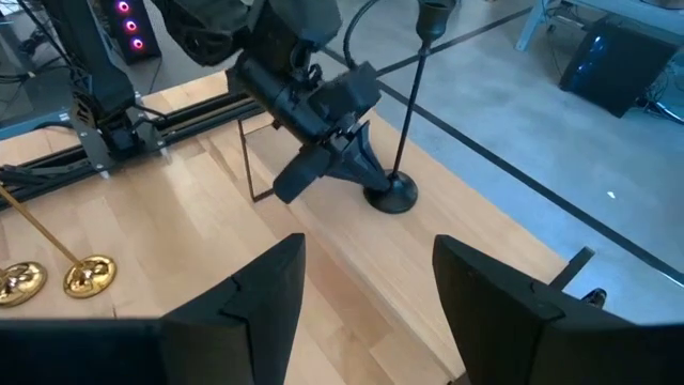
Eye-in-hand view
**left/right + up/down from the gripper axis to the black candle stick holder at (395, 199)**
0.055 meters right / 0.099 meters down

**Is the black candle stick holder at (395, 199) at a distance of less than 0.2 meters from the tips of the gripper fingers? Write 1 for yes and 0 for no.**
0

